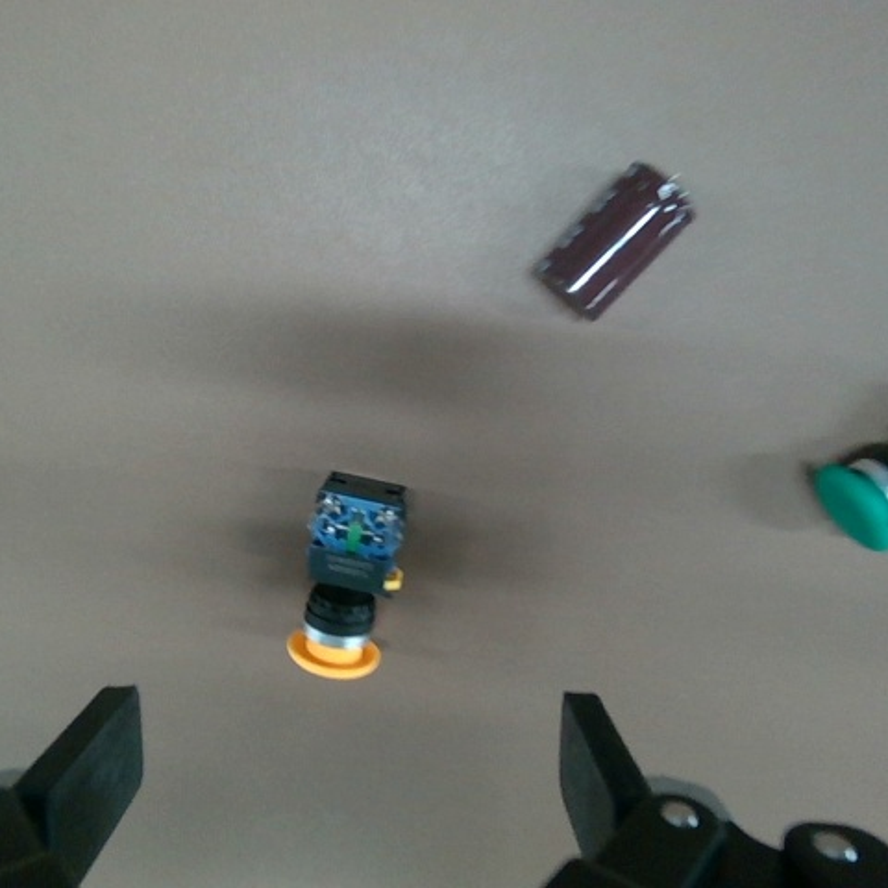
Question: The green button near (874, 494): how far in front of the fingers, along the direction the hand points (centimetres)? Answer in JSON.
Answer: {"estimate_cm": 10.5}

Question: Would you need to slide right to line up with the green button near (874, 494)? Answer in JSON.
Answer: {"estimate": true}

